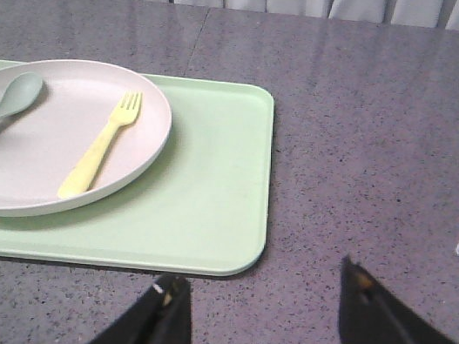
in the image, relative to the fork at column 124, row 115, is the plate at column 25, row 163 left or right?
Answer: Left
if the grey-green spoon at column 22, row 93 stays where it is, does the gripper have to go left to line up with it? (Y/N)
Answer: Y
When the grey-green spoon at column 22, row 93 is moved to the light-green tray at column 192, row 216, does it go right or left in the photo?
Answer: Right
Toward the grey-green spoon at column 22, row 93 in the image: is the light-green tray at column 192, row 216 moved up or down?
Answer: Up
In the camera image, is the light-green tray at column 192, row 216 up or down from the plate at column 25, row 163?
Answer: Down
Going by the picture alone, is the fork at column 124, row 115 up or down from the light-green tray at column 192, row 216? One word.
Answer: Up
